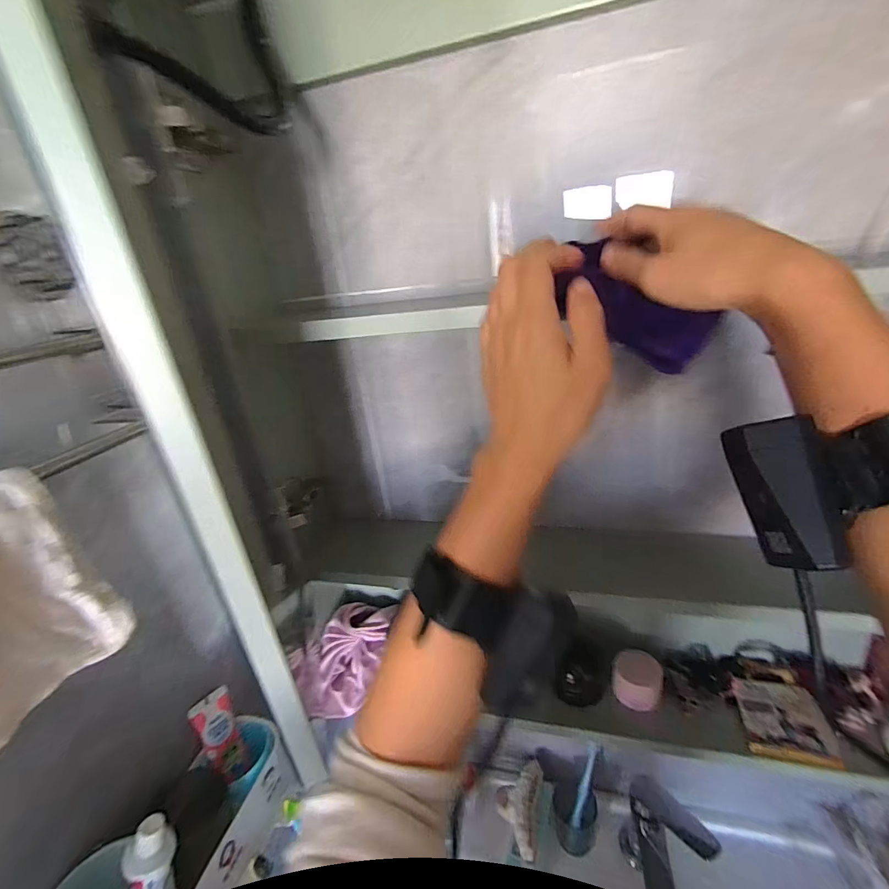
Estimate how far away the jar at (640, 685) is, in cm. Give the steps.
Edge pixels: (637, 649), (638, 712)
Physical span ~ 7.2 cm
Apparent span = sqrt((638 - 637)**2 + (712 - 649)**2) = 63 px
Focal length ~ 440 px
Distance = focal length * physical span / apparent span = 440 * 7.2 / 63 = 50.3 cm
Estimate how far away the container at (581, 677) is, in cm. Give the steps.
Edge pixels: (581, 637), (581, 708)
Physical span ~ 8.0 cm
Apparent span = 708 - 637 = 71 px
Distance = focal length * physical span / apparent span = 440 * 8.0 / 71 = 49.6 cm
